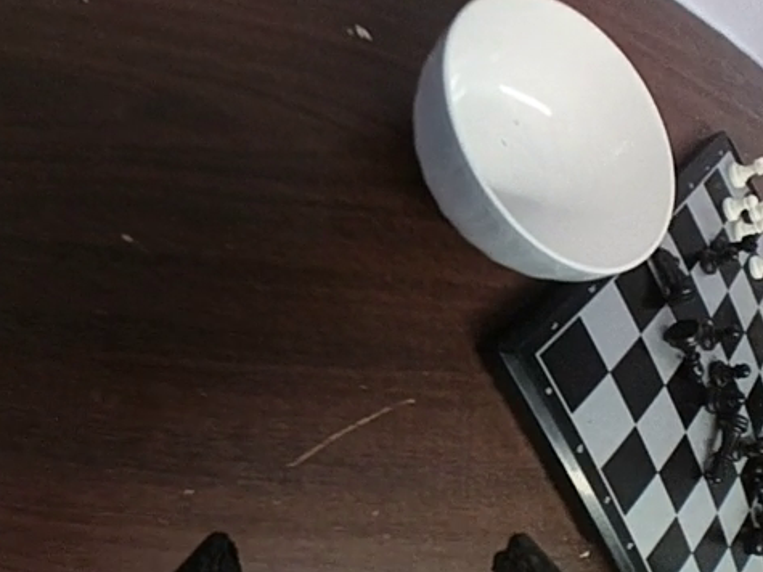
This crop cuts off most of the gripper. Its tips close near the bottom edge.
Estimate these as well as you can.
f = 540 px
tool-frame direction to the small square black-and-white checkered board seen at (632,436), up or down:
Down.
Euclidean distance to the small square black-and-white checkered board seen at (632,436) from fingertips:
18.6 centimeters.
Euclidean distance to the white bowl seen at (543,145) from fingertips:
20.6 centimeters.
